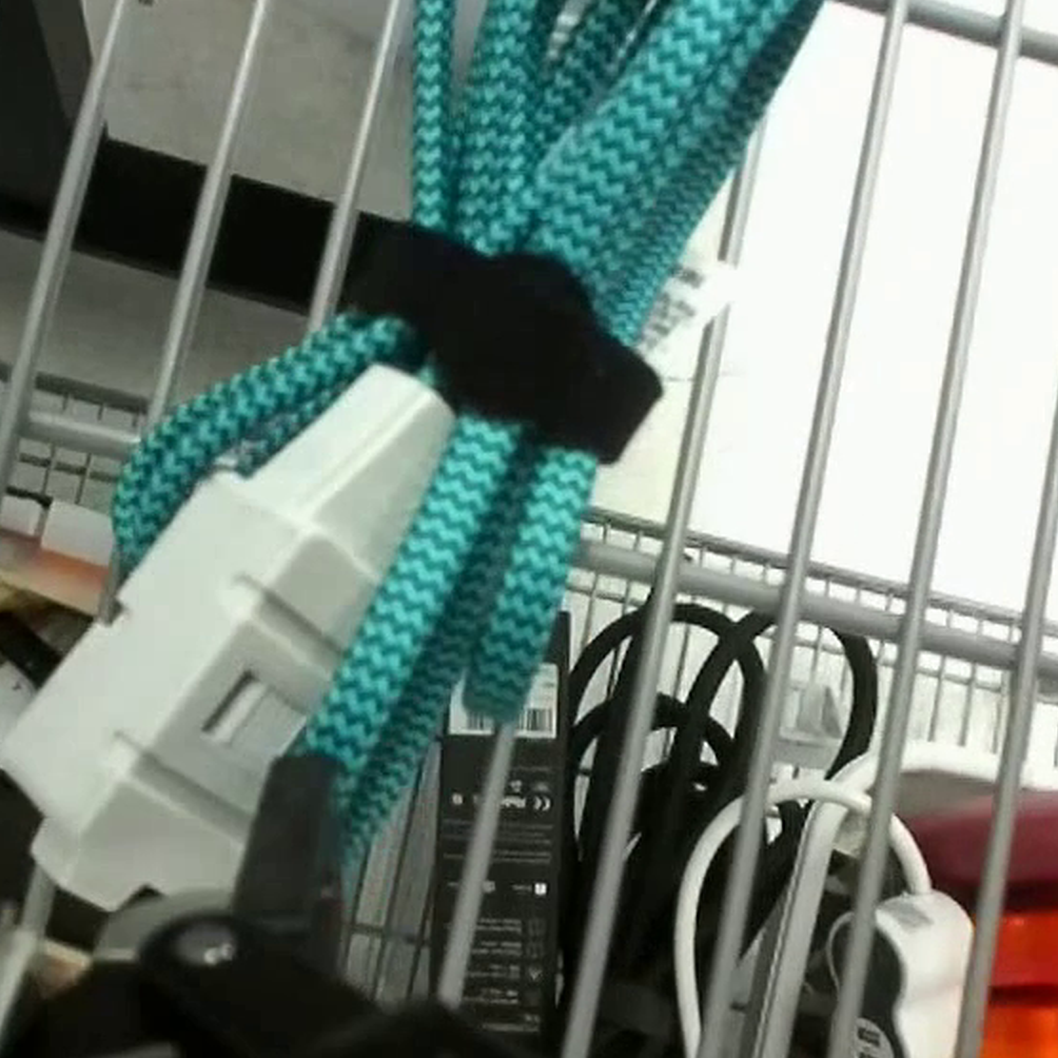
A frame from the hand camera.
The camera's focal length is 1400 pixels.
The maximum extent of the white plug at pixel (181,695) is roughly 0.065 meters.
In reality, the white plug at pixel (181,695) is 0.029 meters wide.
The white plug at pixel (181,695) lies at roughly 0.168 meters from the camera.
